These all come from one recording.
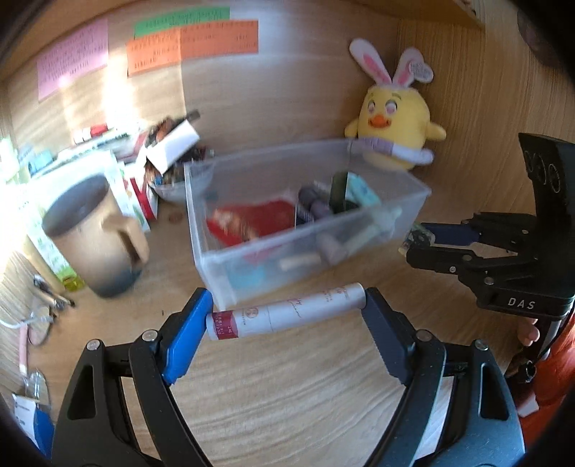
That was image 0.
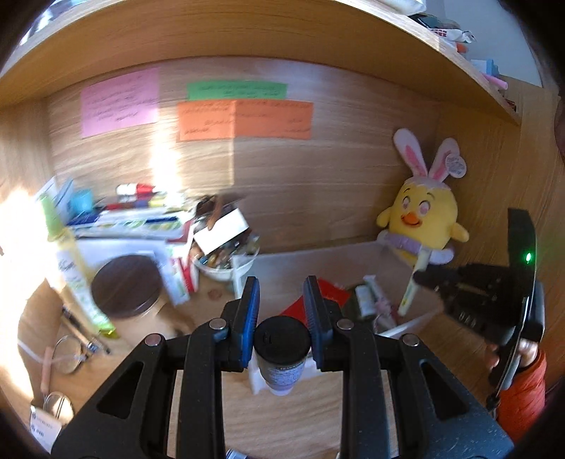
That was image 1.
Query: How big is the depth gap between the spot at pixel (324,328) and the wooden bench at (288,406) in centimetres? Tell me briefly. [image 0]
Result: 5.2 cm farther.
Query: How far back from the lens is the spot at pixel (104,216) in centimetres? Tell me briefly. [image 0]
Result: Approximately 14.9 cm.
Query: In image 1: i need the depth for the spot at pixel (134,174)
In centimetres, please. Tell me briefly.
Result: Around 28.3 cm.
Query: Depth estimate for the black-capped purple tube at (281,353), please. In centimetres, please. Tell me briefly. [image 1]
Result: 8.0 cm or so.
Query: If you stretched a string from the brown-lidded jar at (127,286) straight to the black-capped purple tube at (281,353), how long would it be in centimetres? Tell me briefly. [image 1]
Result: Somewhere around 18.2 cm.
